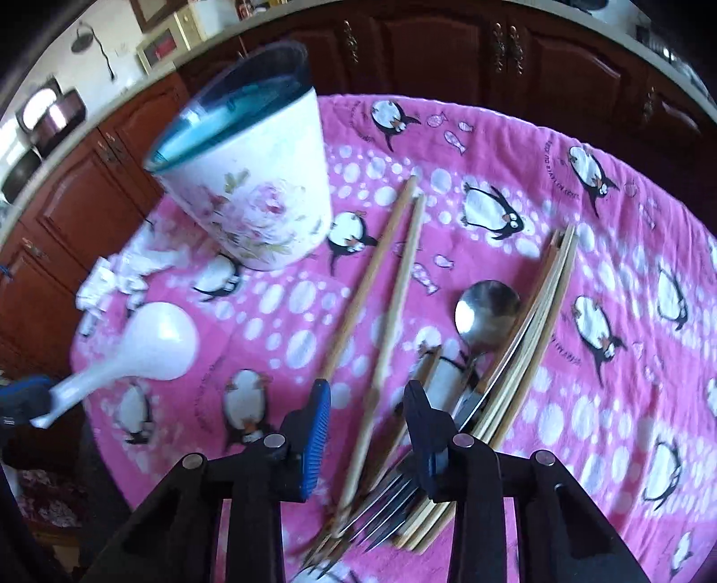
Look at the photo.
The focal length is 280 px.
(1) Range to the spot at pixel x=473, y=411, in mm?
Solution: 124 mm
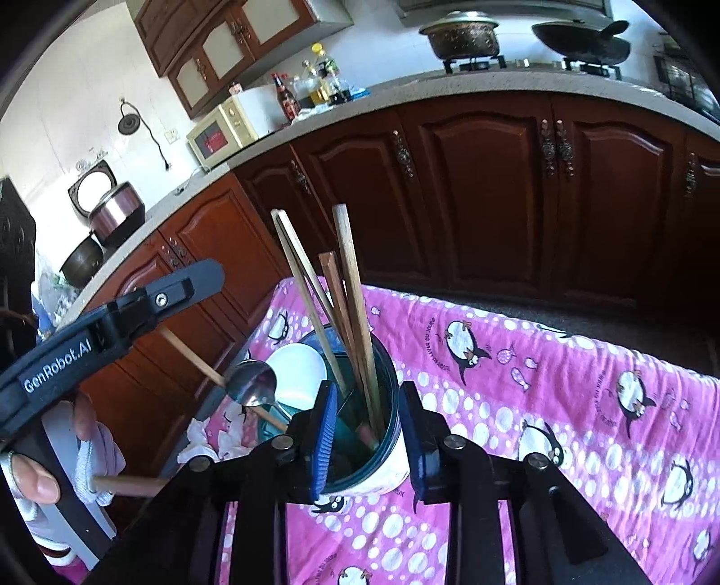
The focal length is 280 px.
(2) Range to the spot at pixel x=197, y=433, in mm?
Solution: 344 mm
